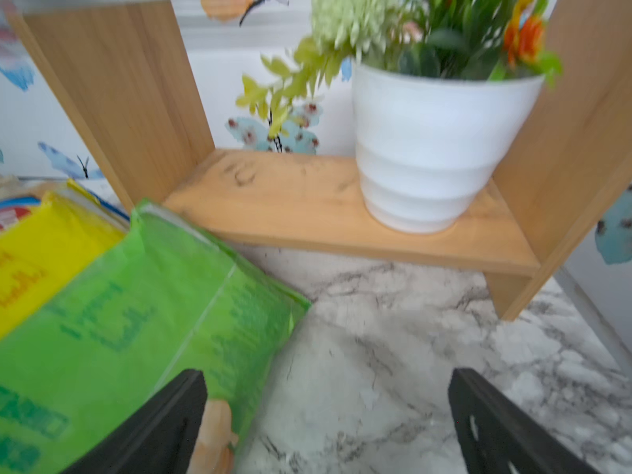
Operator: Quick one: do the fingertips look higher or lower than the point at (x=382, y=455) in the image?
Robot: Higher.
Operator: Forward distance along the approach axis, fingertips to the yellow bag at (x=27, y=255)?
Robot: 3.6 inches.
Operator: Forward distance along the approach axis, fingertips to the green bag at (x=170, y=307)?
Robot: 2.6 inches.
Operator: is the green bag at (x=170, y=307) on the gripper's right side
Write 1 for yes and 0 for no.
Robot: 0
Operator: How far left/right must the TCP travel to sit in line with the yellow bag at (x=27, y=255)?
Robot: Left 8.0 inches.
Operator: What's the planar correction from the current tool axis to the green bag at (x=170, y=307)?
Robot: Left 3.7 inches / down 0.9 inches.
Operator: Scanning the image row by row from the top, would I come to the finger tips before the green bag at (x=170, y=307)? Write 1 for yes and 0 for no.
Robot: 0.
